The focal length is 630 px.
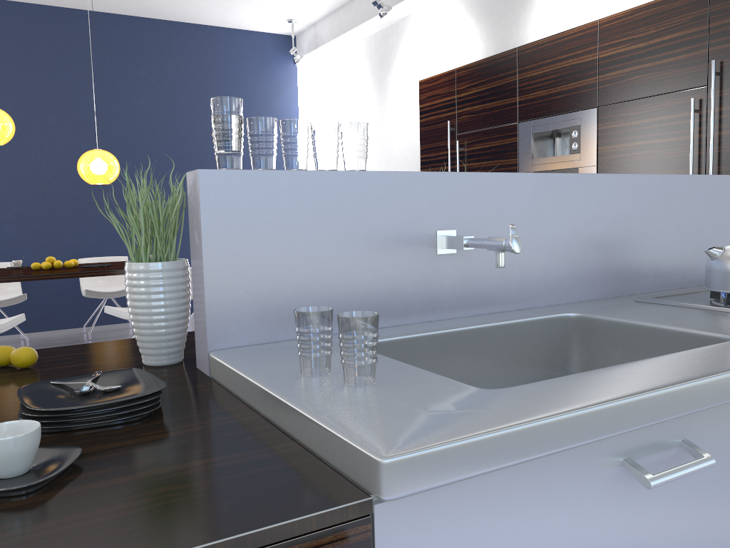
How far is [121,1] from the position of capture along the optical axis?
6686mm

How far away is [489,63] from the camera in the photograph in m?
5.40

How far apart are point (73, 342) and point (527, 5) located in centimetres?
519

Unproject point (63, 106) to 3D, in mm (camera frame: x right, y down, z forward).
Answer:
(-3291, -1822, 6892)

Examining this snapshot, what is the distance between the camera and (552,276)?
188 centimetres

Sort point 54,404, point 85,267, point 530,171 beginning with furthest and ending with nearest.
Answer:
point 85,267
point 530,171
point 54,404

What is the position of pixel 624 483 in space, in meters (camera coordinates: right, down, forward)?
(0.41, 0.33, 1.01)

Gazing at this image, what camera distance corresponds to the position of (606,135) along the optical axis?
4.42m

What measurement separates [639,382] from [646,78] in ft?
12.0

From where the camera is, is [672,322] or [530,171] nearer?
[672,322]

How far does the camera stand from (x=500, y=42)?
5.36 metres

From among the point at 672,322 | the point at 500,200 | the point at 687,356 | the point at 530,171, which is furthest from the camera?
the point at 530,171

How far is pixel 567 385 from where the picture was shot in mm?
1028

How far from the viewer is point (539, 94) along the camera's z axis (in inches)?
194

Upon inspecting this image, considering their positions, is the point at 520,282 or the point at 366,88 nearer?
the point at 520,282

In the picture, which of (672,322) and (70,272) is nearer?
(672,322)

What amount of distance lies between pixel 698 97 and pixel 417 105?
3.10 metres

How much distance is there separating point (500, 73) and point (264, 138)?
4320 millimetres

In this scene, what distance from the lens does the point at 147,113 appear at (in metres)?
7.33

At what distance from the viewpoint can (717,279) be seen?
1.75 metres

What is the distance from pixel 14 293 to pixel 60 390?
5.95m

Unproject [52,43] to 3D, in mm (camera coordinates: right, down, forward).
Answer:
(-3362, -2480, 6799)

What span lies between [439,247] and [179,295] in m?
0.67
